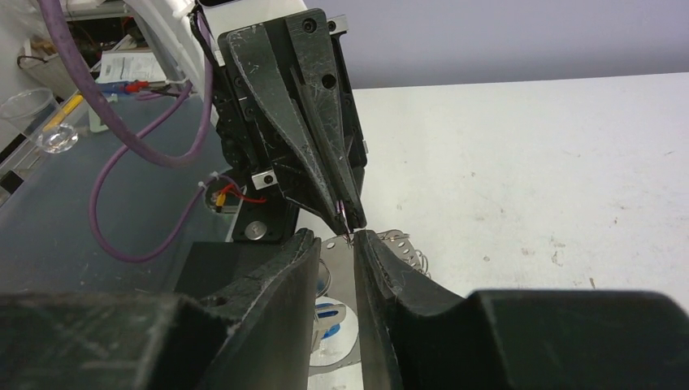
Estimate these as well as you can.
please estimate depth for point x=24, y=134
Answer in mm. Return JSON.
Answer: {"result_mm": 651}
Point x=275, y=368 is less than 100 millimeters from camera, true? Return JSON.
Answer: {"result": true}
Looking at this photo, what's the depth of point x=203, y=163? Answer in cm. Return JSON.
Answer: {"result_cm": 58.6}
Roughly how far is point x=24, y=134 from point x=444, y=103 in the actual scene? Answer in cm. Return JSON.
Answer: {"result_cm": 77.4}
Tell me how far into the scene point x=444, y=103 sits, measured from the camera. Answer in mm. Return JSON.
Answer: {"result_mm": 616}
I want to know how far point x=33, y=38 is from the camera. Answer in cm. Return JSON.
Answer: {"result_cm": 219.8}
